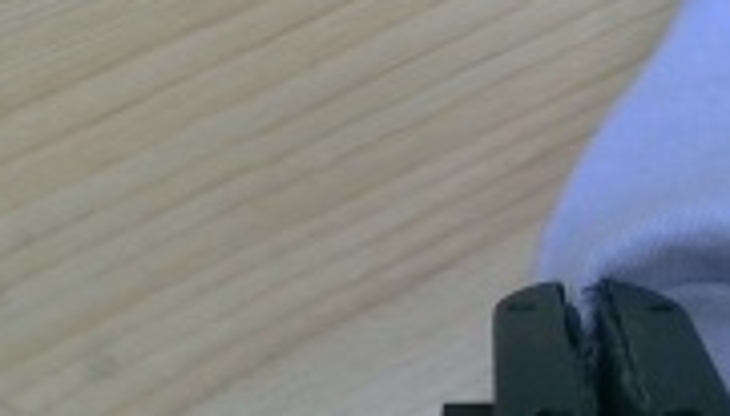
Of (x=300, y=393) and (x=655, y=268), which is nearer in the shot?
(x=655, y=268)

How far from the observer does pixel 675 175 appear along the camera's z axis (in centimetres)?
13.6

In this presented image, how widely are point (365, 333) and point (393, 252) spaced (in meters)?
0.016

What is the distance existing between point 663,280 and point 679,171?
0.022 m

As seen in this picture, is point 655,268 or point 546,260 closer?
point 655,268

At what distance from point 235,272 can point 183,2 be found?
6.5 centimetres

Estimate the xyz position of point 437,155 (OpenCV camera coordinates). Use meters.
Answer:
(0.014, -0.010, 0.168)

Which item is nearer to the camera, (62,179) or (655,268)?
(655,268)

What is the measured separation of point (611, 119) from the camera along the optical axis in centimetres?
16.0

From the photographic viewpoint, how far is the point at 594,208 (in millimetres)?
140

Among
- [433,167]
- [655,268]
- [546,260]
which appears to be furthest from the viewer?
[433,167]

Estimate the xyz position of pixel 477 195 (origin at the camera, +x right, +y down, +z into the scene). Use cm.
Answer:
(2.1, -0.2, 16.2)

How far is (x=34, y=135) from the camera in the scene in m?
0.185

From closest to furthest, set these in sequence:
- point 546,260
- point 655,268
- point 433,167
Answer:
point 655,268 < point 546,260 < point 433,167

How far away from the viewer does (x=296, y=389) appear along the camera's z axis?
0.490ft

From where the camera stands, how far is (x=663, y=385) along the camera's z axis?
7.8cm

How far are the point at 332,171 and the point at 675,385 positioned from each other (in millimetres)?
101

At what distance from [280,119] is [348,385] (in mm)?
57

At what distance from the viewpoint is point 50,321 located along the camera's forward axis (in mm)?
163

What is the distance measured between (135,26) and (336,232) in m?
0.067

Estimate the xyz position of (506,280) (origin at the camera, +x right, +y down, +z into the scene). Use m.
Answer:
(0.025, 0.013, 0.153)

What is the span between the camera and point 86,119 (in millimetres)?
185

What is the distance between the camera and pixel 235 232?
166mm
